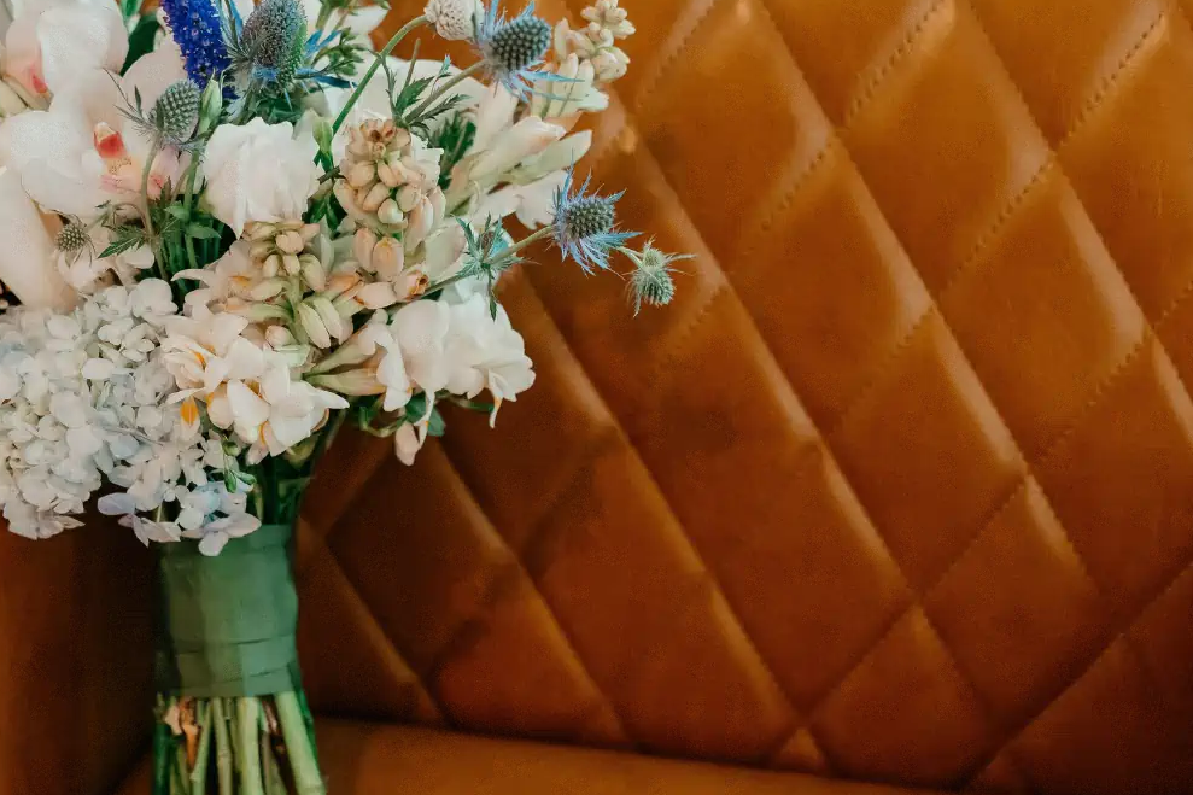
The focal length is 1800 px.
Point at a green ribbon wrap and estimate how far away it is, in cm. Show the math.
Pixel: (229, 617)
Endpoints: (218, 697), (241, 537)
Size in pixels = √((241 − 218)² + (697 − 537)²) = 162 px
Real size ≈ 7.2 cm
Distance from the camera = focal length × real size ÷ size in pixels = 1800 × 7.2 ÷ 162 = 80.0 cm
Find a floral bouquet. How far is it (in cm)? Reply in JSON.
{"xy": [194, 285], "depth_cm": 74.1}
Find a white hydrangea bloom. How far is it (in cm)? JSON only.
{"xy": [88, 424], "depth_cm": 69.6}
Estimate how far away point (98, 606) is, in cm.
89.4
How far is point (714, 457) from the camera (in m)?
0.90
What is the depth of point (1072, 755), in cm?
88.8
